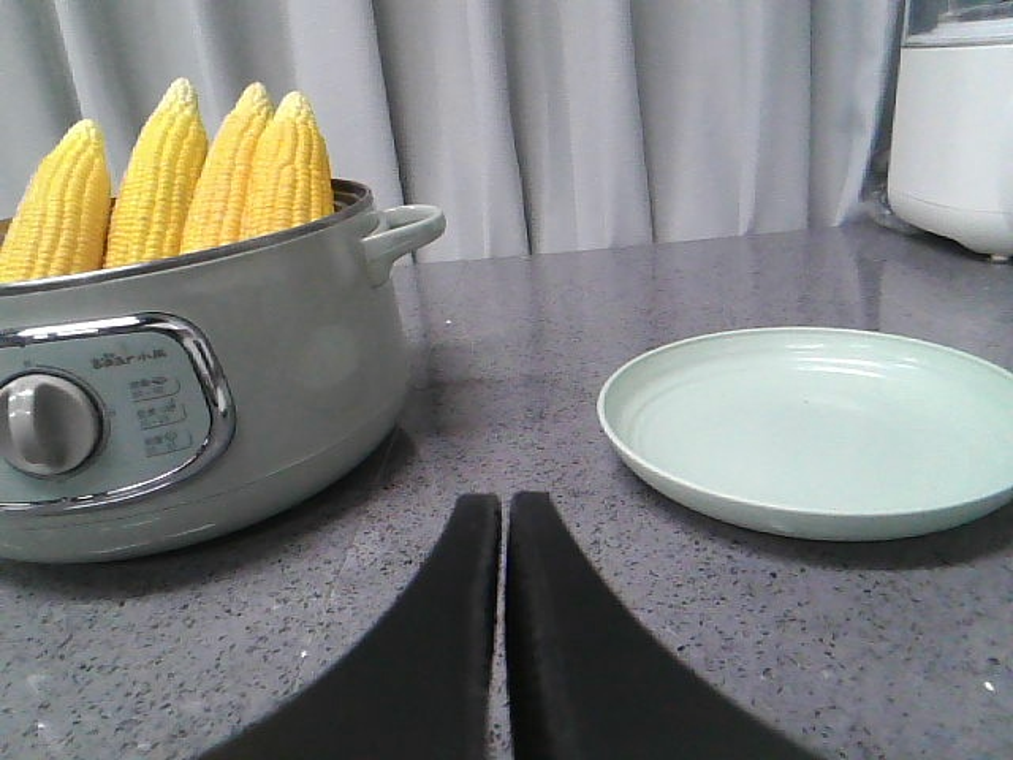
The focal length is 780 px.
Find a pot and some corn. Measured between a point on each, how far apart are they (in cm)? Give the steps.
Pot: at (303, 363), depth: about 33.9 cm
Corn: at (176, 176), depth: about 45.7 cm
Gap in the image plane: about 14.8 cm
Depth gap = 45.7 - 33.9 = 11.8 cm
Total distance = sqrt(gap in the image plane^2 + depth gap^2) = sqrt(14.8^2 + 11.8^2) = 18.9 cm
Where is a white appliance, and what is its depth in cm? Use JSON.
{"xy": [959, 127], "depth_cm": 60.5}
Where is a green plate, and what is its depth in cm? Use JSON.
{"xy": [817, 428], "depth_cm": 39.1}
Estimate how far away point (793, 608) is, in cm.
28.2
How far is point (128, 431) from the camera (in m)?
0.30
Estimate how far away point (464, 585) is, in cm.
8.8
